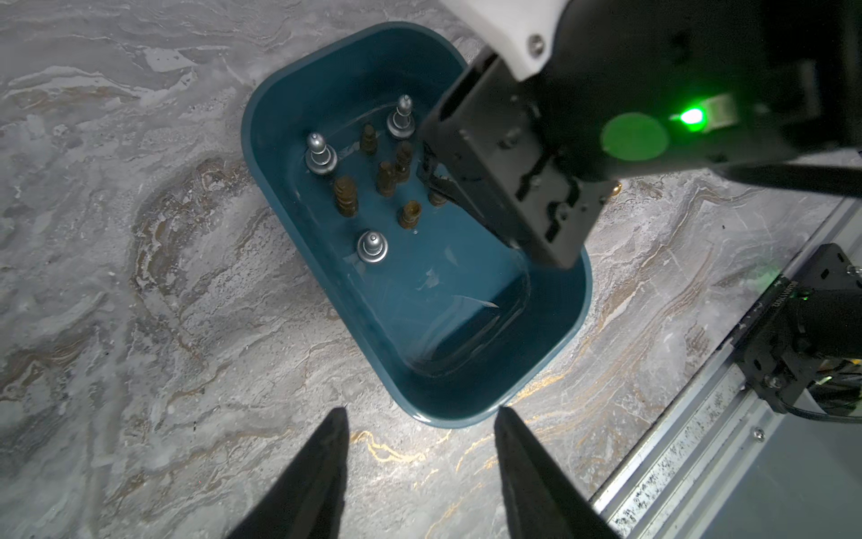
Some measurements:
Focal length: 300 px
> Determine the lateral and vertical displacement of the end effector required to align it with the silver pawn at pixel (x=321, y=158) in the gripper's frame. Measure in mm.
80 to the left, then 45 up
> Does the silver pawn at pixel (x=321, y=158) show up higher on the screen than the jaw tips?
yes
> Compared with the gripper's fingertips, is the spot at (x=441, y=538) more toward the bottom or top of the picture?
bottom
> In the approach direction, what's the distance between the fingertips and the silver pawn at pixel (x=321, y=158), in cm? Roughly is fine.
18
